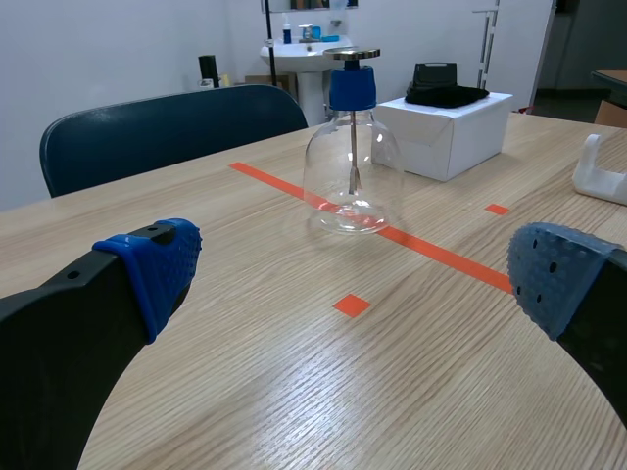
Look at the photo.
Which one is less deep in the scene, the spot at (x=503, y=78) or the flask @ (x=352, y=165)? I'd say the flask @ (x=352, y=165).
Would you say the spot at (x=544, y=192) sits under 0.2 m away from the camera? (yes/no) no
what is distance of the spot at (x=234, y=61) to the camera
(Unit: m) The depth is 2.517 m.
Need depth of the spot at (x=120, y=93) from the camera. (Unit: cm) I'd estimate 147.6 cm.
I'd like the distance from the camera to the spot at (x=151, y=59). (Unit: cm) That's 162.6 cm.
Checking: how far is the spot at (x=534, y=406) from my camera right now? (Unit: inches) The camera is 7.8 in from the spot at (x=534, y=406).
